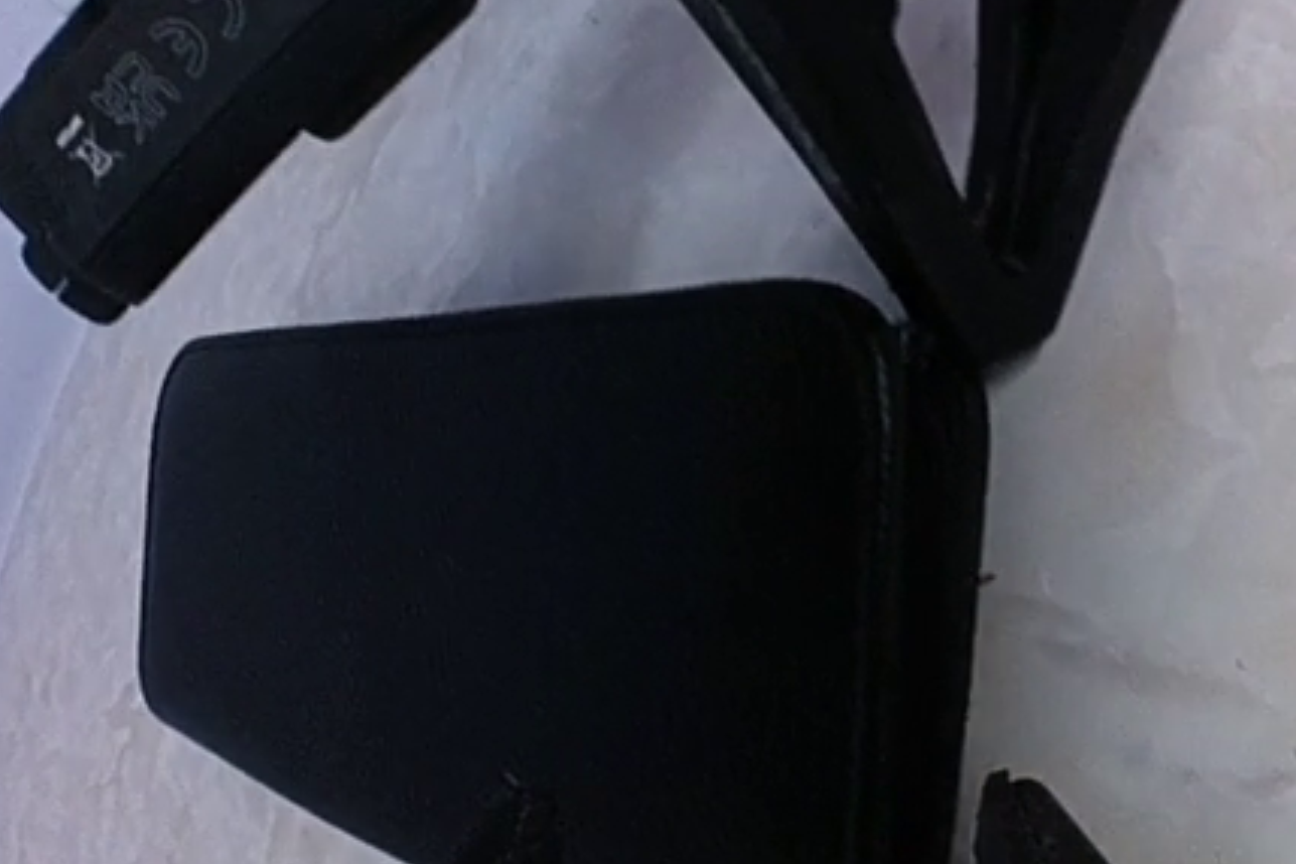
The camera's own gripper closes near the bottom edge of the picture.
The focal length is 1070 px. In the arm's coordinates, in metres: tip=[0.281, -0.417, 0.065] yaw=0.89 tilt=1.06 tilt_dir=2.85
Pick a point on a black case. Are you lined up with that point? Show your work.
Black case: pixel (635, 557)
Spot straight below the gripper: (920, 824)
Gap right in the image ≈ -0.039 m
Gap up in the image ≈ 0.040 m
Image right, in the arm's axes = (cos(yaw), sin(yaw)) = (cos(0.89), sin(0.89)) = (0.629, 0.777)
Image up, in the arm's axes = (-sin(yaw), cos(yaw)) = (-0.777, 0.629)
Move = gap right × image right + gap up × image up = -0.039 × (0.629, 0.777) + 0.040 × (-0.777, 0.629) = (-0.056, -0.005) m
Target = tip + move = (0.281, -0.417) + (-0.056, -0.005) = (0.225, -0.422) m
Length of the move = √((-0.056)² + (-0.005)²) = 0.056 m
Lined up (within 0.02 m)? 0.056 ≥ 0.02, so no
